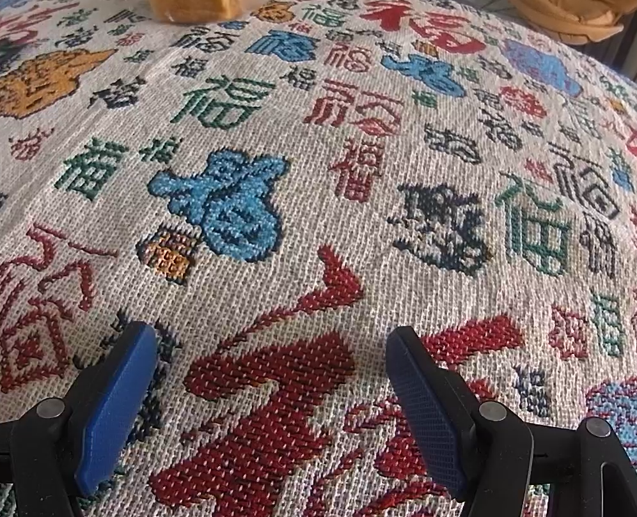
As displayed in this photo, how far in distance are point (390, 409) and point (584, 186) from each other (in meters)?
0.19

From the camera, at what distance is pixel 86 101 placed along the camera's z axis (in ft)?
0.60

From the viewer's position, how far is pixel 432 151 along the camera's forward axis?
7.11 inches

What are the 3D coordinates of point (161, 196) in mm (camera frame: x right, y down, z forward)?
(-63, -25, 148)

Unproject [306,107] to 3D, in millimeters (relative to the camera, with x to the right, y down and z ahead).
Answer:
(-5, -80, 200)

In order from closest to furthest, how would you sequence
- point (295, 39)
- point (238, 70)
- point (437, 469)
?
point (437, 469)
point (238, 70)
point (295, 39)

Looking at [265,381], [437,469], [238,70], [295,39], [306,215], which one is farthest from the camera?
[295,39]

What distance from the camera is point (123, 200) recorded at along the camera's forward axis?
146 millimetres

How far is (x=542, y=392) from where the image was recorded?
125mm

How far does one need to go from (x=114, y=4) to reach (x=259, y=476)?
0.38 m

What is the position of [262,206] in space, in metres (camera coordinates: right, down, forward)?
(-0.022, -0.021, 0.154)

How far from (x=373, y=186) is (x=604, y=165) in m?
0.19

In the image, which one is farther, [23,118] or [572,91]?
[572,91]

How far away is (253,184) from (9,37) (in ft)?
1.00

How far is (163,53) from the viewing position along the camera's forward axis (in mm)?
214

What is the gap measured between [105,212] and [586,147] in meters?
0.30

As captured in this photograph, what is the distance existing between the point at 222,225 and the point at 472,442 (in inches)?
4.50

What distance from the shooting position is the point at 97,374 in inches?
3.09

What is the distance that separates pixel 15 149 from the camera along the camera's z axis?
0.15m

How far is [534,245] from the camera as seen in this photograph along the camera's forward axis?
0.539 feet

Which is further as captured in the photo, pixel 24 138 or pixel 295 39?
pixel 295 39

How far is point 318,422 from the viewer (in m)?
0.11

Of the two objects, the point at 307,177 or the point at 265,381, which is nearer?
the point at 265,381
